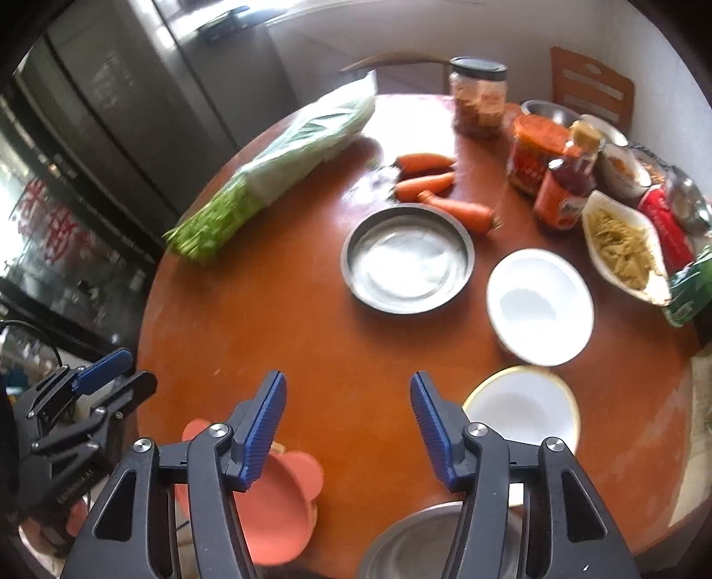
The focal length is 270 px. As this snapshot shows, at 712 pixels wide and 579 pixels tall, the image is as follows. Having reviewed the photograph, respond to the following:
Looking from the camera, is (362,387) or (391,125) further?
(391,125)

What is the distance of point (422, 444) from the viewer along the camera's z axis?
21.7 cm

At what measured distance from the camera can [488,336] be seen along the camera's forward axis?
246 millimetres

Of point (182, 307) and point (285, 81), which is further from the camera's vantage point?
point (285, 81)

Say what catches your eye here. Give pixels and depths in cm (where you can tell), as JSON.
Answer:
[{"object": "pink bowl", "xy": [272, 503], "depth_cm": 21.2}, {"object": "greens", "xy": [272, 174], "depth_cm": 33.3}, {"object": "steel bowl", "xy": [423, 544]}]

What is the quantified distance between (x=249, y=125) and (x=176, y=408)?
38.48 inches

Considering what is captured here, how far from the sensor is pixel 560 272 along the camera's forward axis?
0.680ft

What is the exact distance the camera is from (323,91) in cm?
101.0

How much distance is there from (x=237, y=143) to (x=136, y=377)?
0.942m

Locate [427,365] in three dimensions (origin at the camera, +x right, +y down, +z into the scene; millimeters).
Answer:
(72, 57, 248)

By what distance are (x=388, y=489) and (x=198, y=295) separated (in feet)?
1.112

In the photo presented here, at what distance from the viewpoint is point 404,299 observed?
281 mm

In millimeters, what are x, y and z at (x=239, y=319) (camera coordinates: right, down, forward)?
(-137, 17, 314)

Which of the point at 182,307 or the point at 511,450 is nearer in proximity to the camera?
the point at 511,450

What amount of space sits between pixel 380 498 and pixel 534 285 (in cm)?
25.7

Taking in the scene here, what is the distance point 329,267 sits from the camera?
319mm

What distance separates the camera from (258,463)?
0.235 feet

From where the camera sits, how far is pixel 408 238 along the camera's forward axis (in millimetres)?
313
